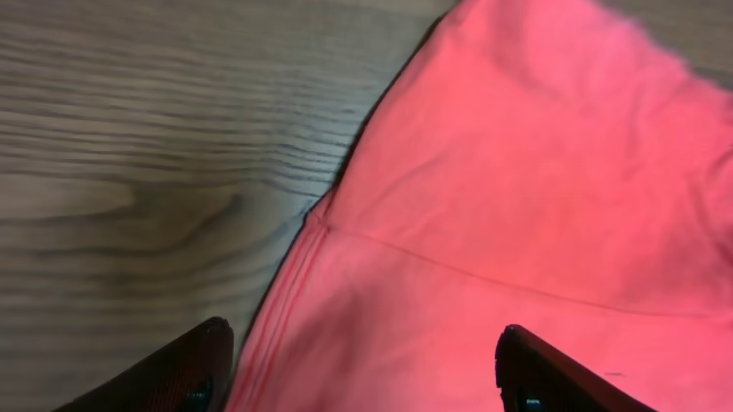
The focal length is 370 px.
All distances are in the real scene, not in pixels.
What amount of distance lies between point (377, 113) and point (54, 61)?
12.7 centimetres

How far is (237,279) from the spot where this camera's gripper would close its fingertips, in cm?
7.6

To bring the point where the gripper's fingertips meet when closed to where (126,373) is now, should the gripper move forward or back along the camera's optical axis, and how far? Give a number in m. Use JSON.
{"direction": "back", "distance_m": 0.031}

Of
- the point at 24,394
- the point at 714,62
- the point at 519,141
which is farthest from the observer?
the point at 714,62

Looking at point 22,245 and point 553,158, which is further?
point 553,158

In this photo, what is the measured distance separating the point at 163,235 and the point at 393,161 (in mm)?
100

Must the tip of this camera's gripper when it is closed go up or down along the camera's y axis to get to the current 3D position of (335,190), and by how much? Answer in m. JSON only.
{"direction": "up", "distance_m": 0.041}

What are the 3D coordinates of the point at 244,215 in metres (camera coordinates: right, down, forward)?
(-0.050, 0.004, 0.153)

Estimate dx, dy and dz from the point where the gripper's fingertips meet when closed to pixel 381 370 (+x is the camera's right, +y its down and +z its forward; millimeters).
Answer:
(7, 38, 68)

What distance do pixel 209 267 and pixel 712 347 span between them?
0.882 ft

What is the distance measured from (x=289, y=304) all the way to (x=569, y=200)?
5.77 inches

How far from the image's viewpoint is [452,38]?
0.581 feet

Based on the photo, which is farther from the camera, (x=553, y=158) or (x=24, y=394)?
(x=553, y=158)

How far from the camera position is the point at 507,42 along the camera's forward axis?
18.4 centimetres

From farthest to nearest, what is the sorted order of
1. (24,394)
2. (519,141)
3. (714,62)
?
(714,62), (519,141), (24,394)

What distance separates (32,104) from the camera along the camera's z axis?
0.137 m

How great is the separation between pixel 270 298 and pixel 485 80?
5.56 inches

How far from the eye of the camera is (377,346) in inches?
6.41

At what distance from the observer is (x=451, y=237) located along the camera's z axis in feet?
0.568

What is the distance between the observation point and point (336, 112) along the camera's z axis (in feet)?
0.535

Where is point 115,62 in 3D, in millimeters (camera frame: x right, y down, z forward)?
(-99, -57, 144)

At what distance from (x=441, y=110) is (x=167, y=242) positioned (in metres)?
0.131

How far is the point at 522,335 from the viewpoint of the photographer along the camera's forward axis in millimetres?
83

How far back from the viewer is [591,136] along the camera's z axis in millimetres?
193

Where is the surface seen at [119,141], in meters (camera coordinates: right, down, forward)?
(-0.096, -0.025, 0.143)

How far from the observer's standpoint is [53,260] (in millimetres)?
136
